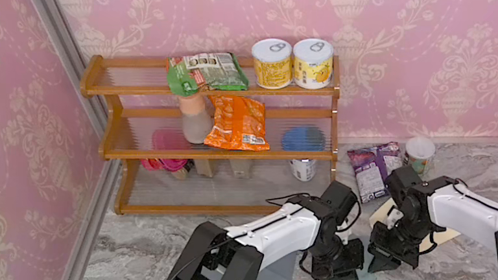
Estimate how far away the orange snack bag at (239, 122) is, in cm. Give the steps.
Edge pixels: (211, 122), (267, 122)
True span ≈ 11.7 cm
Span in pixels = 267 − 211 = 56 px
Focal length ≈ 480 px
Depth = focal length × true span ÷ span in pixels = 480 × 11.7 ÷ 56 = 100.3 cm
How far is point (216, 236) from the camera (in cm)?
59.2
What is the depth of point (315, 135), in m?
1.08
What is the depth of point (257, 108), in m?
1.05
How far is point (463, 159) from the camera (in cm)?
119.4
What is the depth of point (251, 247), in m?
0.59
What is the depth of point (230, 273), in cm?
56.5
